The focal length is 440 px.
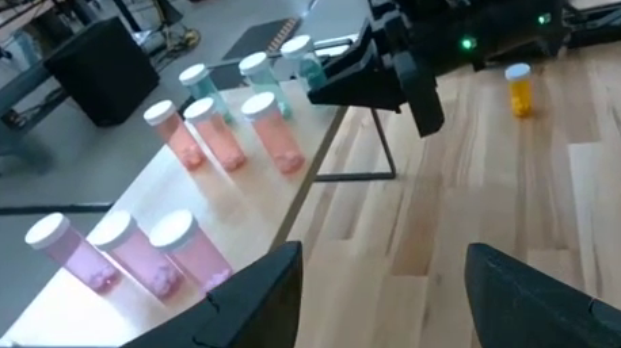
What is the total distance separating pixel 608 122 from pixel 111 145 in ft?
10.043

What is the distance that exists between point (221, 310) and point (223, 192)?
11.63 inches

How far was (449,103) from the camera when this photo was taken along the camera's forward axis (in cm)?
58.6

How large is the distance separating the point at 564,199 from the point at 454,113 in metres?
0.204

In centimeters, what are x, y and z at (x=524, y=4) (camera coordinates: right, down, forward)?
(15.1, -12.0, 30.0)

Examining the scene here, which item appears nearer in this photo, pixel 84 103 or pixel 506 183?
pixel 506 183

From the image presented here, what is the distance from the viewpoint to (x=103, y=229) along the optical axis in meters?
0.274

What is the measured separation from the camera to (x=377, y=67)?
0.348 meters

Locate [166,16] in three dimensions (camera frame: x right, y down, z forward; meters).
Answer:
(-1.388, -1.526, 4.452)

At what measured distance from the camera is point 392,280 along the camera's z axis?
412 millimetres

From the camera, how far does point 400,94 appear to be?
1.152 feet

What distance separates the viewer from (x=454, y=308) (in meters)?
0.366

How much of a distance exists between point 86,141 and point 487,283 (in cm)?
357.7

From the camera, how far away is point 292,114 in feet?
1.356

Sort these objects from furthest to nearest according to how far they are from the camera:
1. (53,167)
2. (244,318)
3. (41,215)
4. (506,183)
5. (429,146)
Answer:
1. (53,167)
2. (41,215)
3. (429,146)
4. (506,183)
5. (244,318)

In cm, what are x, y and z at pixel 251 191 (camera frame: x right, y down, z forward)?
(-4.5, 1.4, 34.7)

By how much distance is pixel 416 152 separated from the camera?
1.765 feet

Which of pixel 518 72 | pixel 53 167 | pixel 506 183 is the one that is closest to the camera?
pixel 506 183

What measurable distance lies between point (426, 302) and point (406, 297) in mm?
20

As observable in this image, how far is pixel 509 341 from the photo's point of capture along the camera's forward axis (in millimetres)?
80

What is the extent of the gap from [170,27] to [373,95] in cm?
455.4

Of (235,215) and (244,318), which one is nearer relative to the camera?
(244,318)

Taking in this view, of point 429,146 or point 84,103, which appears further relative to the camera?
point 84,103
